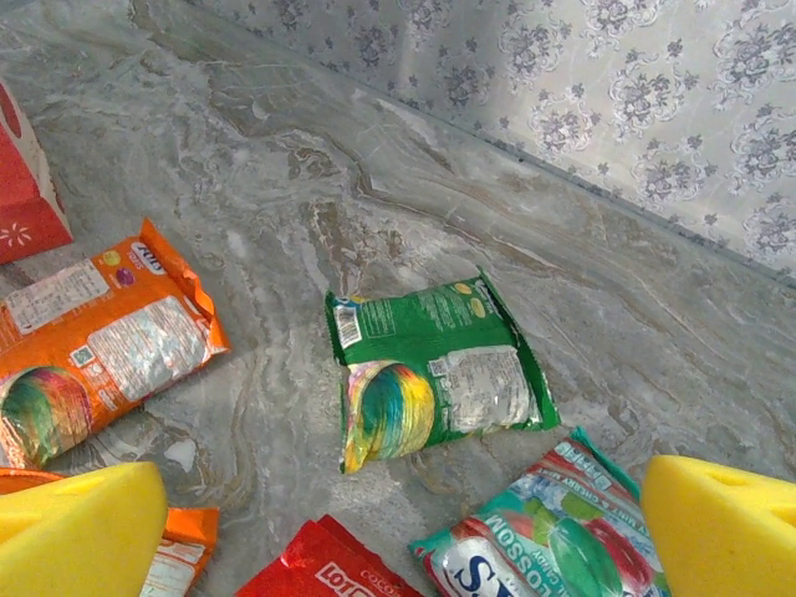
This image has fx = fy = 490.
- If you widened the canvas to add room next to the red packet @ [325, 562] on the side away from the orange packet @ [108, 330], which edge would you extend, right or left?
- Right.
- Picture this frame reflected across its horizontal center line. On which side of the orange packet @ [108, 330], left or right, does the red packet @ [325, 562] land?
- Right.
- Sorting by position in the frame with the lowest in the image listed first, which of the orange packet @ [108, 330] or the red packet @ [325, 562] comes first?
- The red packet.
